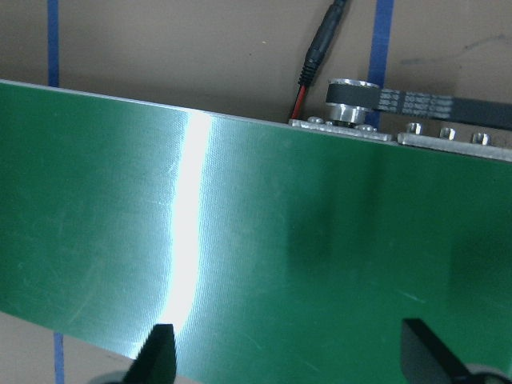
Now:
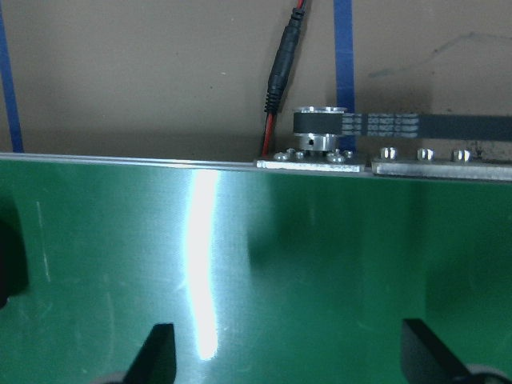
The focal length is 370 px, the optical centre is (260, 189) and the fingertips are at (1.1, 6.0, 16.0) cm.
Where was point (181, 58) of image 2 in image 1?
[225, 23]
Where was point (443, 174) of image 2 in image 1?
[463, 151]
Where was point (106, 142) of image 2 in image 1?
[140, 93]
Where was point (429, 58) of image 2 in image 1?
[459, 52]
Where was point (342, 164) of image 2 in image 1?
[370, 132]
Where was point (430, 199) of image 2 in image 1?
[447, 172]
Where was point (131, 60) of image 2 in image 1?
[177, 18]
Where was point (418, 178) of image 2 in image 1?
[439, 152]
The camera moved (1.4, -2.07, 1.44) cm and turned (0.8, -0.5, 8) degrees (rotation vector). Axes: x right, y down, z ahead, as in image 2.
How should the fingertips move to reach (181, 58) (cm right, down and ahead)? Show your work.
Match in image 1: (225, 23)
Lens distortion: small
Corrected for the turn = (225, 23) rotated by (-0.8, 0.5, -8) degrees = (206, 36)
Shift in x = 206 - 181 = 25 px
Pixels from centre = 206 - 260 = -54 px
Depth = (focal length * move right - pixels from centre * move ahead) / shift = (370 * 1.4 - (-54) * 1.44) / 25 = (518 - (-77.76)) / 25 = 595.76 / 25 = 23.8 cm
Right of the camera = (x - centre x) * depth / focal length = (181 - 260) * 23.8 / 370 = -5.1 cm
Down from the camera = (y - centre y) * depth / focal length = (58 - 189) * 23.8 / 370 = -8.4 cm
Offset = (right, down, depth) - fingertips = (-5.1, -8.4, 23.8) - (1.1, 6.0, 16.0) = (-6.2, -14.4, 7.8) cm
Would closing now pinch that exact spot? no
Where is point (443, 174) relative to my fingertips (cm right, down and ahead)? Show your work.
Match in image 1: (463, 151)
Lens distortion: small
Corrected for the turn = (463, 151) rotated by (-0.8, 0.5, -8) degrees = (460, 128)
Shift in y = 128 - 174 = -46 px
Pixels from centre = 128 - 189 = -61 px
Depth = (focal length * move down - pixels from centre * move ahead) / shift = (370 * (-2.07) - (-61) * 1.44) / (-46) = (-765.9 - (-87.84)) / (-46) = -678.06 / (-46) = 14.7 cm
Right of the camera = (x - centre x) * depth / focal length = (443 - 260) * 14.7 / 370 = 7.3 cm
Down from the camera = (y - centre y) * depth / focal length = (174 - 189) * 14.7 / 370 = -0.6 cm
Offset = (right, down, depth) - fingertips = (7.3, -0.6, 14.7) - (1.1, 6.0, 16.0) = (6.2, -6.6, -1.3) cm
Would closing now pinch that exact spot? no
